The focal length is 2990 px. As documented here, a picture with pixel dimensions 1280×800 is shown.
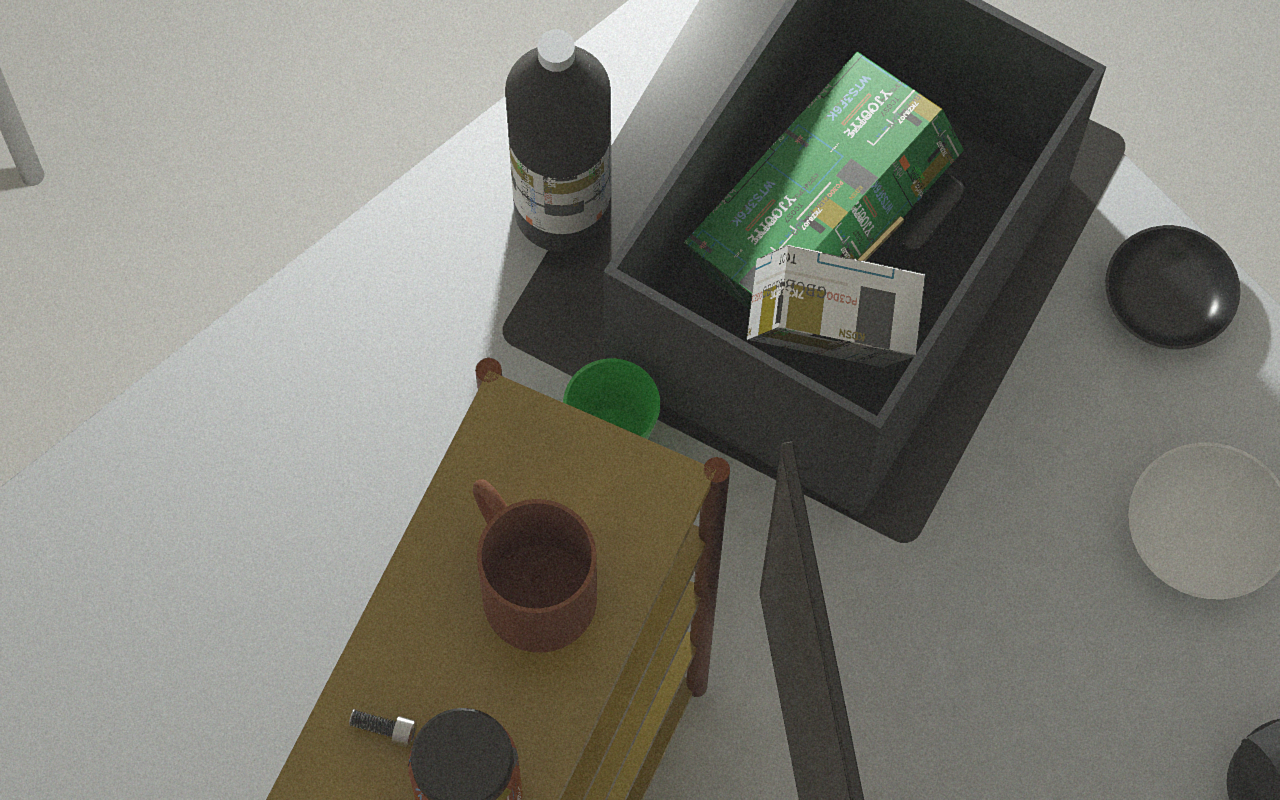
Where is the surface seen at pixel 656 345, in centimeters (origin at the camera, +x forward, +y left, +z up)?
(250.8, -1.4, 4.6)

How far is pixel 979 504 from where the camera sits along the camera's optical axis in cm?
259.5

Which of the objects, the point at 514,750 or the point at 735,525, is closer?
the point at 514,750

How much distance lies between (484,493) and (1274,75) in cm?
195.2

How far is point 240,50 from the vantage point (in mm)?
3624

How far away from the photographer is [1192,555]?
2.576 m

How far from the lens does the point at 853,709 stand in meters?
2.529

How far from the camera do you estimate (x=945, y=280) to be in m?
2.666

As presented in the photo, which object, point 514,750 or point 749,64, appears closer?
point 514,750

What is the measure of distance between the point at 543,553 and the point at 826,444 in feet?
1.762

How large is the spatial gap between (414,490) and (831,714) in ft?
2.179

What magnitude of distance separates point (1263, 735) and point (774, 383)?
0.484 metres

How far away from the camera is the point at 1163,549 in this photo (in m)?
2.576

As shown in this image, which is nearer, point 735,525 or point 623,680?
point 623,680

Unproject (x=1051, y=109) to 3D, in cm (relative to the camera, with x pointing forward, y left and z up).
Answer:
(259.9, -35.8, 25.3)

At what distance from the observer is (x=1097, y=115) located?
3601mm

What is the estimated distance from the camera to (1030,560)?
2.577m
